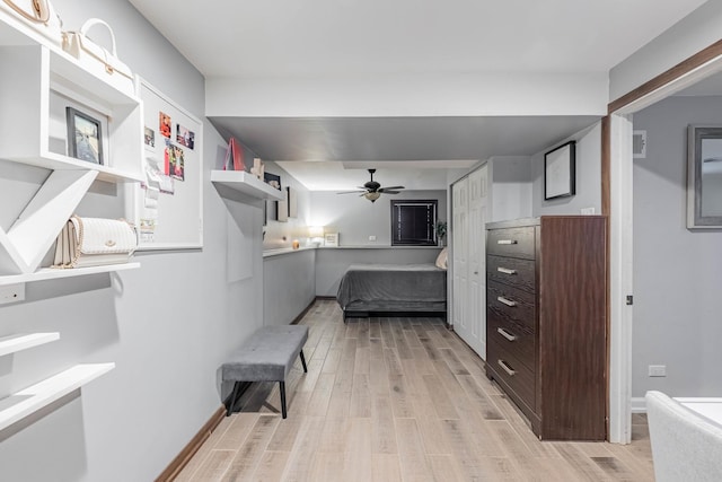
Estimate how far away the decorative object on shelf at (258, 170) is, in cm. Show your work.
Edge pixels: (259, 158), (257, 178)
True size ≈ 16.5 cm
Size in the image = √((259 - 257)² + (178 - 158)²) = 20 px
Focal length ≈ 360 px
Distance from the camera = focal length × true size / size in the image = 360 × 16.5 / 20 = 297.0 cm
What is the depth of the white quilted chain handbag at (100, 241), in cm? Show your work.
Edge pixels: (56, 240), (136, 248)
True size ≈ 27.0 cm
Size in the image = √((136 - 56)² + (248 - 240)²) = 80 px
Distance from the camera = focal length × true size / size in the image = 360 × 27.0 / 80 = 121.5 cm
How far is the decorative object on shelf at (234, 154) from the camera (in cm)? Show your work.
Edge pixels: (234, 137), (234, 170)
True size ≈ 24.2 cm
Size in the image = 170 - 137 = 33 px
Distance from the camera = focal length × true size / size in the image = 360 × 24.2 / 33 = 264.0 cm
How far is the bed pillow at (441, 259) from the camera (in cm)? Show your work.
Edge pixels: (444, 247), (443, 269)
True size ≈ 39.2 cm
Size in the image = √((444 - 443)² + (269 - 247)²) = 22 px
Distance from the camera = focal length × true size / size in the image = 360 × 39.2 / 22 = 641.5 cm
